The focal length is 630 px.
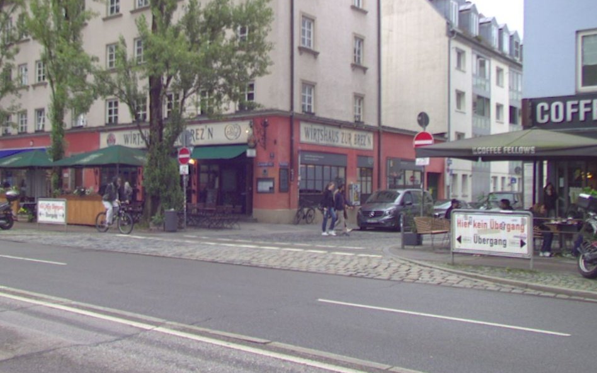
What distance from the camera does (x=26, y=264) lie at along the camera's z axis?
11.9 m

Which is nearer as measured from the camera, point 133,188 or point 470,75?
point 133,188

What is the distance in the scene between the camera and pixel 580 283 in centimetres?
1039

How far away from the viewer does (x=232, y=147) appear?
27891mm

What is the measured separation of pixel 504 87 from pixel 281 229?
3295 centimetres

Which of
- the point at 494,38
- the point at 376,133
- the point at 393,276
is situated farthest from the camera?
the point at 494,38

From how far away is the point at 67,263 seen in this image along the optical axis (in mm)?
12333

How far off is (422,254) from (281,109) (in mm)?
13260

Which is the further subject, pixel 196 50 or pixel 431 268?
pixel 196 50

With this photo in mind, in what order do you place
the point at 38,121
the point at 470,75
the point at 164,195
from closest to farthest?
the point at 164,195 → the point at 38,121 → the point at 470,75

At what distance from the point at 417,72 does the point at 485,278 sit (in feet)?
111

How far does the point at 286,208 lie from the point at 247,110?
15.0 ft

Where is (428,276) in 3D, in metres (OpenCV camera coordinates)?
(2.22, 1.53, 11.43)

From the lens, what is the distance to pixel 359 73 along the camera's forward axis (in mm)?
32913

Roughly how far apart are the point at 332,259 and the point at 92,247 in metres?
6.84

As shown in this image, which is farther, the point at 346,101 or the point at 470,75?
the point at 470,75

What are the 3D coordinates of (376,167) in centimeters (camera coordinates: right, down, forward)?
(409, -96, 3444)

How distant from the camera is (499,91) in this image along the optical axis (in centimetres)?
5118

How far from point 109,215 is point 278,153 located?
9.09 m

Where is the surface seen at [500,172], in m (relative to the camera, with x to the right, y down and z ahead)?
(15.33, -1.12, 51.10)

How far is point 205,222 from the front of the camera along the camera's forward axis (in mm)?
27742

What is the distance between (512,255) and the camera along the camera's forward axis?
11.8 meters

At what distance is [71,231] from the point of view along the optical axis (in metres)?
21.6
